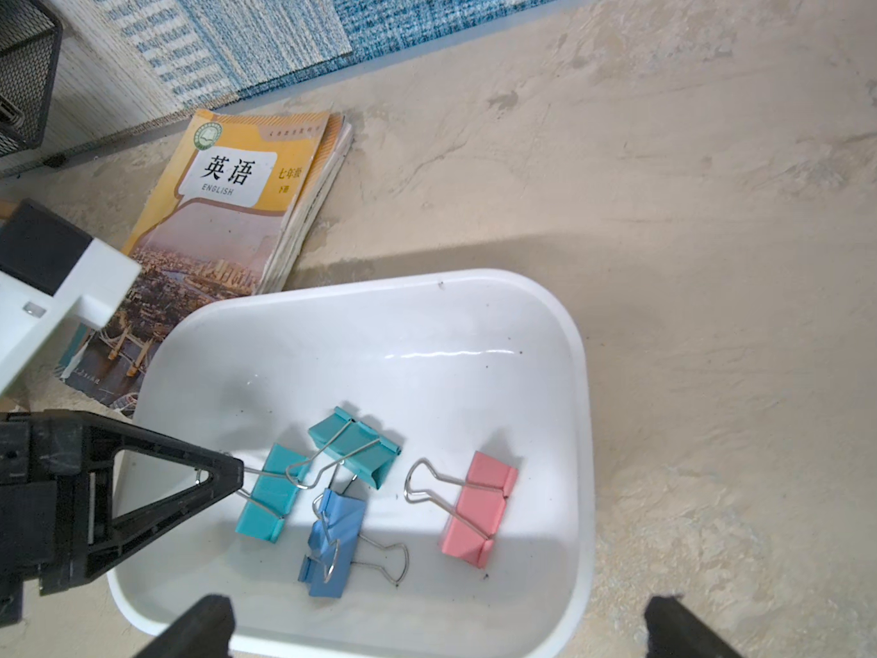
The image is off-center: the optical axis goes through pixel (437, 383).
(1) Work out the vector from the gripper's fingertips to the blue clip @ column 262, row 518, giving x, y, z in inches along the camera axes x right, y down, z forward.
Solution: -4.3, 1.2, 6.8
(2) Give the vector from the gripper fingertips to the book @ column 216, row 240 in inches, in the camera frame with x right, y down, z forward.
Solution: -7.1, -6.1, 10.1
